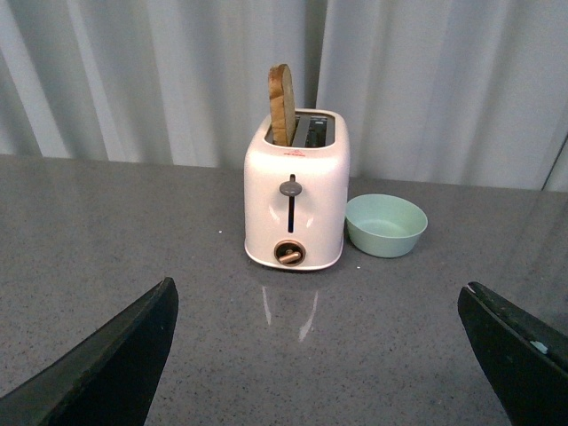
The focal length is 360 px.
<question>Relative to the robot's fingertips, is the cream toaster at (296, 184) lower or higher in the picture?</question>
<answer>higher</answer>
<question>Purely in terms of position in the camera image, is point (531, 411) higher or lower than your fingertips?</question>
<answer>lower</answer>
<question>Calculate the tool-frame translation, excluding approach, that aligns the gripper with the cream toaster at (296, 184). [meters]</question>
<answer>0.006 meters right / 0.087 meters down</answer>
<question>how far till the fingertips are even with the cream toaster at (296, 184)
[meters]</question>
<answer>approximately 0.264 meters</answer>
